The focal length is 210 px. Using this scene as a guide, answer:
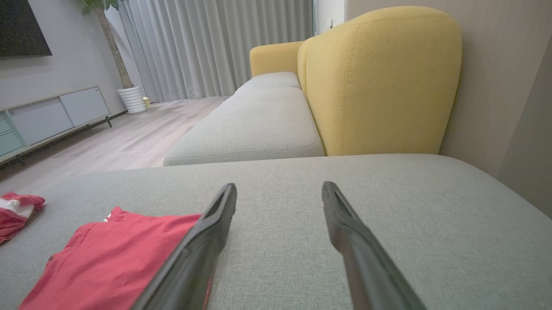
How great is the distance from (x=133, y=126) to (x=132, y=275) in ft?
9.15

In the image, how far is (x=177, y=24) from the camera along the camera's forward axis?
128.93 inches

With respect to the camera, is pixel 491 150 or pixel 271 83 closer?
pixel 491 150

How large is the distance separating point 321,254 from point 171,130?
90.40 inches

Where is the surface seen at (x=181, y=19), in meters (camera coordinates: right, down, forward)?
(-1.470, -2.384, 3.230)

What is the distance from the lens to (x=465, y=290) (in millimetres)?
213

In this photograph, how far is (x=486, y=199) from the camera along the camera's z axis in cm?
32.8

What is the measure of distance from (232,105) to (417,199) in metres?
1.03

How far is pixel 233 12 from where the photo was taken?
3185mm

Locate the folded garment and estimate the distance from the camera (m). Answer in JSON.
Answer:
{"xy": [116, 263], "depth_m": 0.243}

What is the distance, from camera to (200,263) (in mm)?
68

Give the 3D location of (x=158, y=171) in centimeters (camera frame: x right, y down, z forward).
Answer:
(-29.8, -0.2, 53.4)

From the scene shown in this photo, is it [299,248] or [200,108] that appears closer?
[299,248]

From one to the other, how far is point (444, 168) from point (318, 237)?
1.108ft

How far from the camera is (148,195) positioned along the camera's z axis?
1.370ft

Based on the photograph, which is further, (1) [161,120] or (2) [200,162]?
(1) [161,120]

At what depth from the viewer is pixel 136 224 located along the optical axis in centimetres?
30.6

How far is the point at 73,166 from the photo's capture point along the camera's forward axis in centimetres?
162.1
